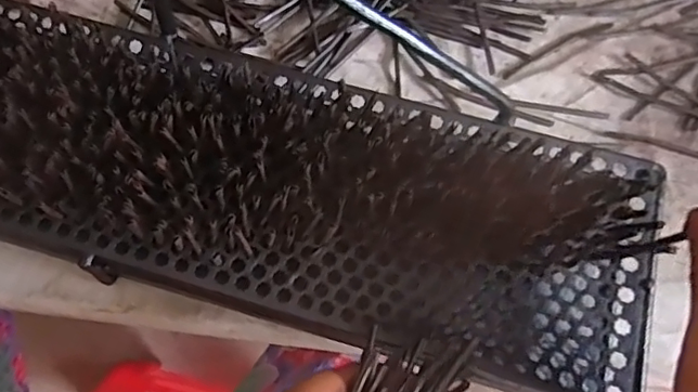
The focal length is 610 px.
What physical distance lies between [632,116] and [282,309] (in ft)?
1.01

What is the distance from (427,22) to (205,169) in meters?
0.24

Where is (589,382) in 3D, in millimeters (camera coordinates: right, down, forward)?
(120, 97, 349)

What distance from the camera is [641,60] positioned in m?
0.50

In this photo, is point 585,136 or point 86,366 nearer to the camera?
point 585,136

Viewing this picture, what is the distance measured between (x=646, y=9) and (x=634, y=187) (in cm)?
23.1

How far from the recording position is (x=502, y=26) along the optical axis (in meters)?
0.49

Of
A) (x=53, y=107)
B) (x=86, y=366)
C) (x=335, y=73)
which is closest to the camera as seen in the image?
(x=53, y=107)

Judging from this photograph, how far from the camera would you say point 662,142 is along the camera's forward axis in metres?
0.48

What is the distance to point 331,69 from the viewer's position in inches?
18.06

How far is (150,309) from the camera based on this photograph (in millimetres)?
395

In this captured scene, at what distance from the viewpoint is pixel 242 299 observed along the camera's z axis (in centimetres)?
33.0

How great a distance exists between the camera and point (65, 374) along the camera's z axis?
3.044 feet

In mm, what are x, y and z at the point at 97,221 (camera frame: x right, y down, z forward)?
(-142, 15, 324)

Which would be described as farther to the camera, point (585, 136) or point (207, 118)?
point (585, 136)

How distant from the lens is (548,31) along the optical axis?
19.62 inches

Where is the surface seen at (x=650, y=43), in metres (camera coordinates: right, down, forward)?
(0.221, -0.116, 0.506)

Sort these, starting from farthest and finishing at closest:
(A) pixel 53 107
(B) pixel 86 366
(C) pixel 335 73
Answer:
1. (B) pixel 86 366
2. (C) pixel 335 73
3. (A) pixel 53 107

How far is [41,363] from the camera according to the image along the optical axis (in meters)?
0.92

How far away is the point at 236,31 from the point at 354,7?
0.593 ft

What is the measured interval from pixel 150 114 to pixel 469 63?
0.861 feet

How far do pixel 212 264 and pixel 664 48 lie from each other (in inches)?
15.12
